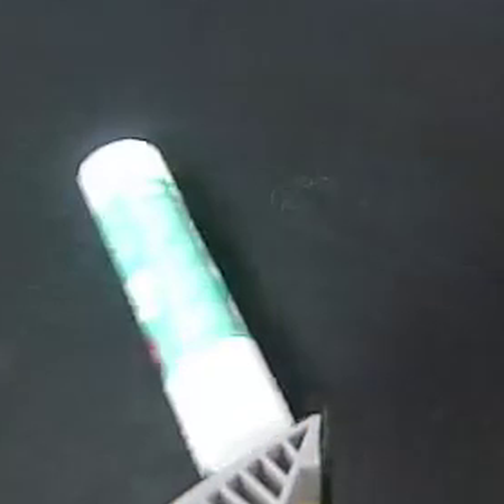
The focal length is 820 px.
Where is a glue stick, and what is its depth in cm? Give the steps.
Pixel: (176, 304)
Edges: (136, 319), (223, 279)
Size in pixels = sqrt((223 - 136)^2 + (319 - 279)^2) = 96 px
Physical size ≈ 2.0 cm
Distance = focal length * physical size / size in pixels = 820 * 2.0 / 96 = 17.1 cm
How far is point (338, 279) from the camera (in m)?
0.19
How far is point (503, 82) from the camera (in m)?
0.20
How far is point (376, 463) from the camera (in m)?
0.17
